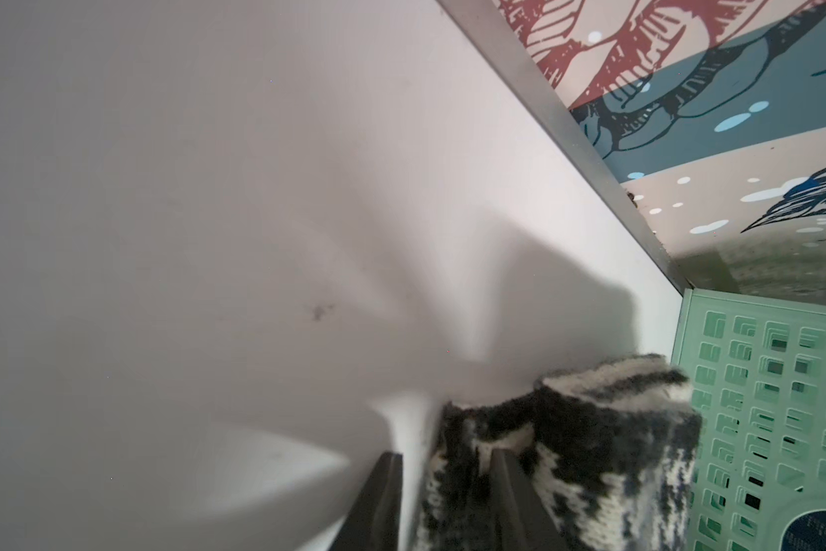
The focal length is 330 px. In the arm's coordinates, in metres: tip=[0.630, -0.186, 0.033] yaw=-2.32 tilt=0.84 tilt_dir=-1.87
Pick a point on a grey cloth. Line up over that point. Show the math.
Grey cloth: pixel (600, 433)
Going straight down, the gripper lands at: (417, 440)
Gap right in the picture: about 0.027 m
Gap up in the picture: about 0.011 m
Picture right, in the arm's axes = (cos(yaw), sin(yaw)) = (cos(-2.32), sin(-2.32)) = (-0.681, -0.732)
Picture up, in the arm's axes = (-sin(yaw), cos(yaw)) = (0.732, -0.681)
Move = gap right * picture right + gap up * picture up = 0.027 * (-0.681, -0.732) + 0.011 * (0.732, -0.681) = (-0.010, -0.027) m
Target = tip + move = (0.630, -0.186) + (-0.010, -0.027) = (0.620, -0.213) m
Length of the move = sqrt((-0.010)^2 + (-0.027)^2) = 0.029 m
Lined up before moving (within 0.02 m)? 0.029 >= 0.02, so no
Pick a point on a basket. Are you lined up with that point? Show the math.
Basket: pixel (812, 390)
Going straight down, the gripper lands at: (417, 440)
Gap right in the picture: about 0.316 m
Gap up in the picture: about -0.058 m, ignoring height (the point only appears above the landing spot because of the viewpoint)
Picture right, in the arm's axes = (cos(yaw), sin(yaw)) = (cos(-2.32), sin(-2.32)) = (-0.681, -0.732)
Picture up, in the arm's axes = (-sin(yaw), cos(yaw)) = (0.732, -0.681)
Move = gap right * picture right + gap up * picture up = 0.316 * (-0.681, -0.732) + (-0.058) * (0.732, -0.681) = (-0.258, -0.192) m
Target = tip + move = (0.630, -0.186) + (-0.258, -0.192) = (0.372, -0.378) m
Length of the move = sqrt((-0.258)^2 + (-0.192)^2) = 0.322 m
Lined up (within 0.02 m)? 0.322 >= 0.02, so no
